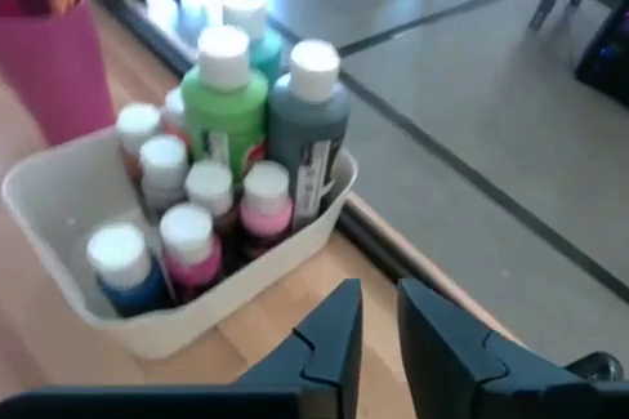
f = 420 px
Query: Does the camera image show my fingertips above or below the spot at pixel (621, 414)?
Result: Above.
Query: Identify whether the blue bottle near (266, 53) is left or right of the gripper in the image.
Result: Left.
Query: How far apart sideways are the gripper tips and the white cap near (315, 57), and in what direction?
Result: Left: 0.03m.
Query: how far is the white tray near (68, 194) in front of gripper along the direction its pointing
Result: 0.18m.
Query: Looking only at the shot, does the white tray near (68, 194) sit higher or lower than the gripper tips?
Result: Higher.
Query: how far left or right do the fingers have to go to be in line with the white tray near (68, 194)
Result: Left: 0.21m.
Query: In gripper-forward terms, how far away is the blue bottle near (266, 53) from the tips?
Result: 0.20m.
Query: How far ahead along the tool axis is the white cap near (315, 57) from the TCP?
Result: 0.15m.
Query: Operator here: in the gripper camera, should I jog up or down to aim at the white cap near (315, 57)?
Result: Up.
